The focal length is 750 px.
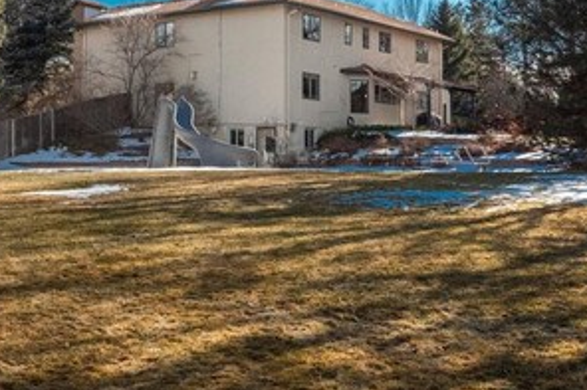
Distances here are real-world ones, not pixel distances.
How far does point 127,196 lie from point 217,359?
22.6ft

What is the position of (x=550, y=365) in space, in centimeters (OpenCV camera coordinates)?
(127, 83, 386)

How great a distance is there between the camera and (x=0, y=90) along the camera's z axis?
28.2 meters

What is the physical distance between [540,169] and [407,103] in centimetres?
1987

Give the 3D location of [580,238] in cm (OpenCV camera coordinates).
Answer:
(261, 38, 701)

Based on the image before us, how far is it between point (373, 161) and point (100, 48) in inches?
698

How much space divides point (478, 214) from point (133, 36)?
26.3 m

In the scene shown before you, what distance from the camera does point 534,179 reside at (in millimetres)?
12188

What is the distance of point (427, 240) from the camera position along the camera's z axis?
6.88 m

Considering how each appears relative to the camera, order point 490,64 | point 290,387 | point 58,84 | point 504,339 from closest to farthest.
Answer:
1. point 290,387
2. point 504,339
3. point 490,64
4. point 58,84

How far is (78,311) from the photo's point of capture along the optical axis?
458 centimetres

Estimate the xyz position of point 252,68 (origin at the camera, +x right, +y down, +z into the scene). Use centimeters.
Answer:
(-169, -526, 3037)

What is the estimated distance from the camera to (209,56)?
1239 inches

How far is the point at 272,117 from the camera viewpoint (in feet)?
97.9

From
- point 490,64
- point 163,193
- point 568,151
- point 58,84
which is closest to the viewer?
point 163,193

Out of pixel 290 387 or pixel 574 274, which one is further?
pixel 574 274

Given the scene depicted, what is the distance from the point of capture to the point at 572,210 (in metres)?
8.55

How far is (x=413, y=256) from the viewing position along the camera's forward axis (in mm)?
6239

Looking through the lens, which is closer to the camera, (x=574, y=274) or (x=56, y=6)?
(x=574, y=274)

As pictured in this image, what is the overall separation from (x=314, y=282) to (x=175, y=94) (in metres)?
27.4

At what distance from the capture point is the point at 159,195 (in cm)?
1057

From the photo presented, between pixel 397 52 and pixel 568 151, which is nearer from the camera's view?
pixel 568 151

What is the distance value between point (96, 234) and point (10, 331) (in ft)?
9.76
